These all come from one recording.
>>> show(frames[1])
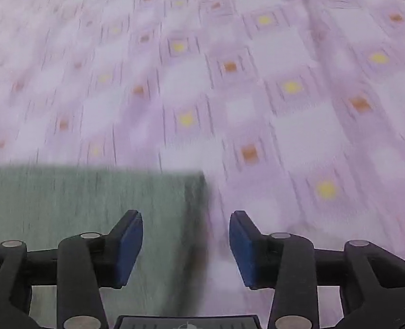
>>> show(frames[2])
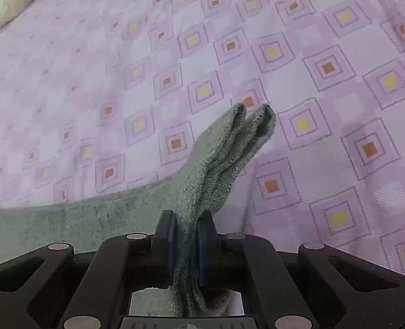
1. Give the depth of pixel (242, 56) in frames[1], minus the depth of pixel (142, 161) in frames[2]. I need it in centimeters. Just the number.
-7.2
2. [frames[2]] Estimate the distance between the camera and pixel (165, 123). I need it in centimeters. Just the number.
35.8
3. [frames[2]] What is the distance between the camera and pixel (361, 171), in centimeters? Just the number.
24.2
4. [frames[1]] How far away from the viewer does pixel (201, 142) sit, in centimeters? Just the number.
24.5
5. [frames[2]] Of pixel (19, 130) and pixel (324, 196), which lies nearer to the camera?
pixel (324, 196)
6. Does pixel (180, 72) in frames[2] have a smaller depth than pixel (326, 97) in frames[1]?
No
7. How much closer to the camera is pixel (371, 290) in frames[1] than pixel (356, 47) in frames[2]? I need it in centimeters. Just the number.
21.5
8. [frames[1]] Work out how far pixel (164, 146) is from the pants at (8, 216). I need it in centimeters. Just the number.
14.5
